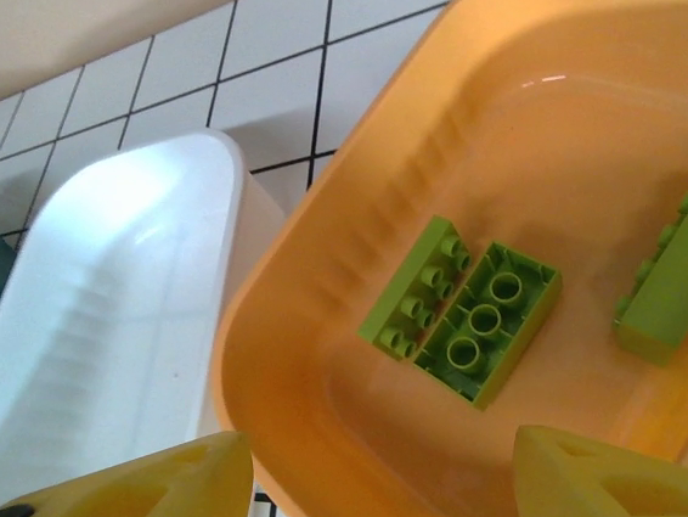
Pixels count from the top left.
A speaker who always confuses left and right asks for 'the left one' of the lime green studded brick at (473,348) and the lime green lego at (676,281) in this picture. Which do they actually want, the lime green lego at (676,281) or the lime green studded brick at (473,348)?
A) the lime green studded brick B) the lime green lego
B
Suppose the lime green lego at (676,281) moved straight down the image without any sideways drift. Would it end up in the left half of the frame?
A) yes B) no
B
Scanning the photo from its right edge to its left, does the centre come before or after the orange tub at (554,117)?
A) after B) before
A
